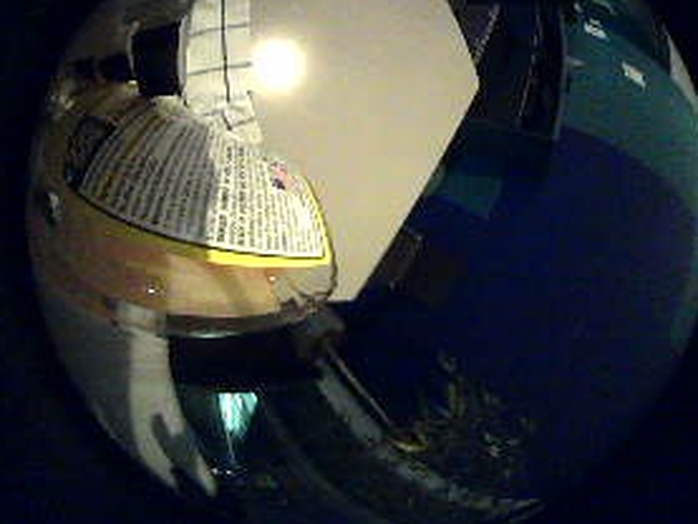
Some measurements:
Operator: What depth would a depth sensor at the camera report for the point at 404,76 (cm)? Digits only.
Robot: 24
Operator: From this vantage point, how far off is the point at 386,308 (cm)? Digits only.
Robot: 171
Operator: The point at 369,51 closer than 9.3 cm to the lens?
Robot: Nope.
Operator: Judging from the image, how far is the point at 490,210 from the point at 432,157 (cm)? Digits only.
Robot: 99
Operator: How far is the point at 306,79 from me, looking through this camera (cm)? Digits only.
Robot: 19
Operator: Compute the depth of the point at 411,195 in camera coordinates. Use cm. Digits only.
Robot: 47
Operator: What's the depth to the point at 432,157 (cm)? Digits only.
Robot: 43
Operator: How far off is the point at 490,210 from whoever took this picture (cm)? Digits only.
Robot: 107
